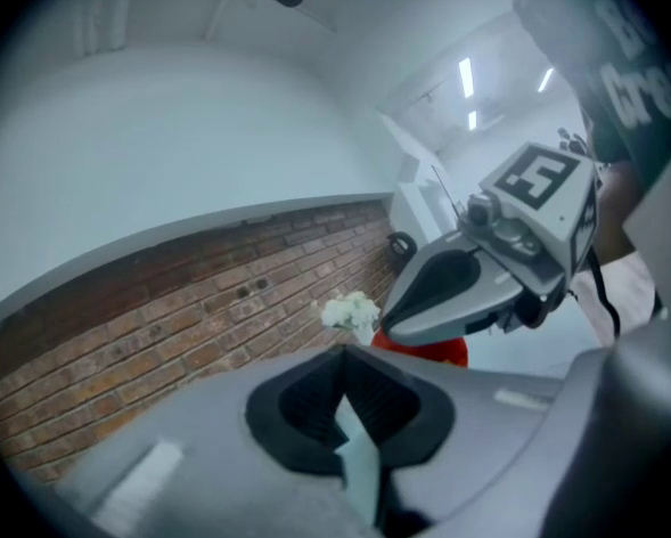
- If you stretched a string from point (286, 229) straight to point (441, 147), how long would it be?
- About 529.0 cm.
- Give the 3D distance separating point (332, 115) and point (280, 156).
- About 80.7 cm.
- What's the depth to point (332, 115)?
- About 101.0 cm.
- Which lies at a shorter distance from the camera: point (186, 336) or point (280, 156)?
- Point (186, 336).
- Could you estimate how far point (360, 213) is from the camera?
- About 108.0 cm.
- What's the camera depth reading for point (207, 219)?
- About 43.3 cm.
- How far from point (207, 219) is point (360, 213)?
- About 87.5 cm.
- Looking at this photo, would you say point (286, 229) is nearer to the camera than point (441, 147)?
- Yes.
